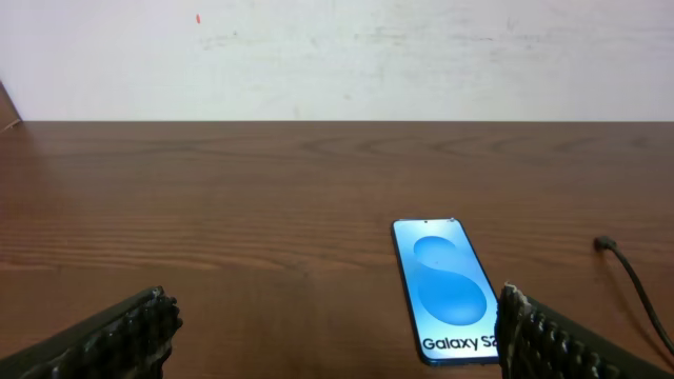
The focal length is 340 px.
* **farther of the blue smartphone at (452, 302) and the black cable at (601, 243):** The black cable
